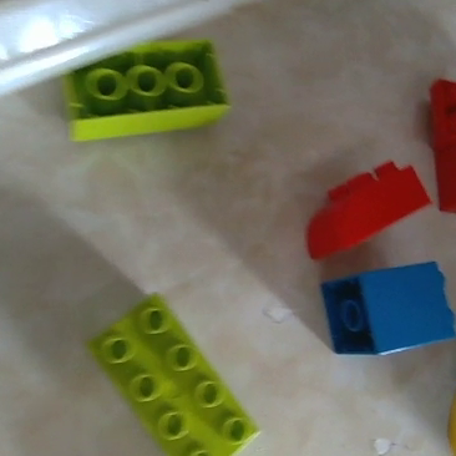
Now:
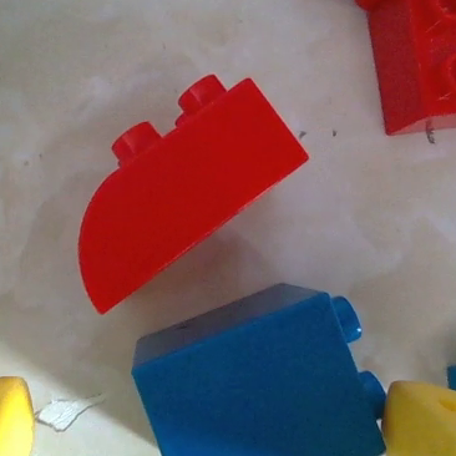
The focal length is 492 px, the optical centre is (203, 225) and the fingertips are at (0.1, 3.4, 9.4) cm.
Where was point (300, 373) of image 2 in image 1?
[424, 291]
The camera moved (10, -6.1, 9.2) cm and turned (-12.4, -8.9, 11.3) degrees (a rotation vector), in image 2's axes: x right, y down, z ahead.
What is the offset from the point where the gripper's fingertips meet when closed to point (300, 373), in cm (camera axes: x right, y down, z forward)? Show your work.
In image 1: (424, 291)
Lens distortion: small
With the camera's turn undone = (424, 291) rotated by (12.4, 8.9, -11.3) degrees = (523, 129)
Disparity in y = 129 - 373 = -244 px
Pixels from centre = 129 - 225 = -96 px
Depth = (focal length * move down - pixels from centre * move ahead) / disparity = (492 * (-6.1) - (-96) * 9.2) / (-244) = (-3001.2 - (-883.2)) / (-244) = -2118 / (-244) = 8.7 cm
Right of the camera = (x - centre x) * depth / focal length = (300 - 203) * 8.7 / 492 = 1.7 cm
Down from the camera = (y - centre y) * depth / focal length = (373 - 225) * 8.7 / 492 = 2.6 cm
Offset = (right, down, depth) - fingertips = (1.7, 2.6, 8.7) - (0.1, 3.4, 9.4) = (1.6, -0.8, -0.7) cm
If I closed now, would that point be between the fingertips? maybe
